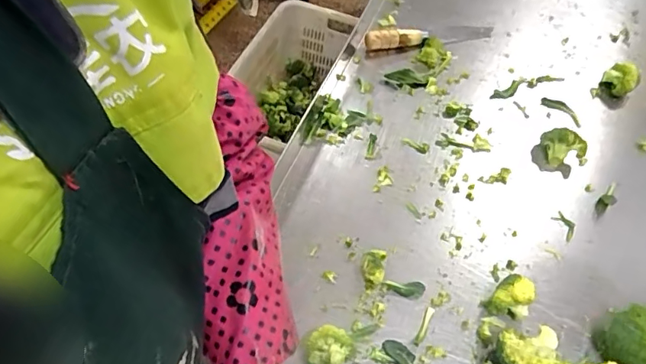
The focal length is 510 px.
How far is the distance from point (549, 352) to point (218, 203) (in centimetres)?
34.7

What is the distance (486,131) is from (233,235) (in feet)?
1.36

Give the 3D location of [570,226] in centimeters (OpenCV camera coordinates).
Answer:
(28.8, 5.2, 60.2)

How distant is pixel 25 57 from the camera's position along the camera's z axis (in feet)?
0.56

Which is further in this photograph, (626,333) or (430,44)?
(430,44)

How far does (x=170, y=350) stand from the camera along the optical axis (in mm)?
266

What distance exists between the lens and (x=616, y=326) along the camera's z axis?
506mm

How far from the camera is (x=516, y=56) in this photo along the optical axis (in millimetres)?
754

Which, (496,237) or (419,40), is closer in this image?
(496,237)

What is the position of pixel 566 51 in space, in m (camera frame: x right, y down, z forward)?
(0.363, -0.194, 0.770)

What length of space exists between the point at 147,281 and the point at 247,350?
13.1cm

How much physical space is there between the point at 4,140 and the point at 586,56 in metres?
0.80

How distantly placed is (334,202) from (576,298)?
0.28m

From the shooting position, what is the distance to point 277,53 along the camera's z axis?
5.510 ft

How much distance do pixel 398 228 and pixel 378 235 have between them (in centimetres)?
2.7

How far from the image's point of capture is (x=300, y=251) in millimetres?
561

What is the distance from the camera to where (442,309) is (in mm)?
534

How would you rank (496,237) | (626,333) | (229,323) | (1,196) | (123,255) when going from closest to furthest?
1. (1,196)
2. (123,255)
3. (229,323)
4. (626,333)
5. (496,237)

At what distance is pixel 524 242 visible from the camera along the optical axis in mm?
583

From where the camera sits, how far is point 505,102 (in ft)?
2.29

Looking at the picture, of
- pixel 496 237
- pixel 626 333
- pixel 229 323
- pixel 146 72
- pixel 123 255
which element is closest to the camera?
pixel 146 72

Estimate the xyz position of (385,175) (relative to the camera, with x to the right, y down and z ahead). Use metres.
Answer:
(0.075, -0.008, 0.619)

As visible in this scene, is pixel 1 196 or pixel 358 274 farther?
pixel 358 274
